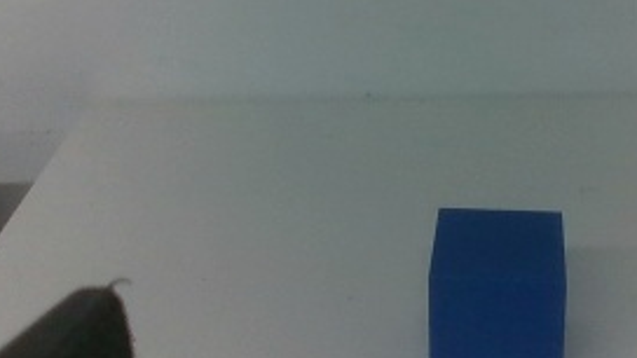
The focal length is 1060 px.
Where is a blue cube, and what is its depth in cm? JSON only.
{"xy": [499, 246], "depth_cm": 40.1}
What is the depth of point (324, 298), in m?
0.46
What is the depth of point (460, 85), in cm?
64.5
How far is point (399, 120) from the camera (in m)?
0.62
